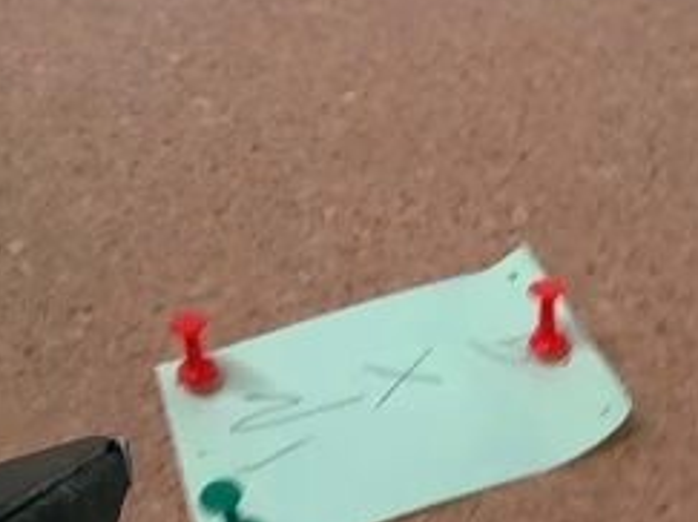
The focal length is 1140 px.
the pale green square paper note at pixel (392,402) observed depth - 20.3 cm
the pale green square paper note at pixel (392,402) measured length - 7.7 cm
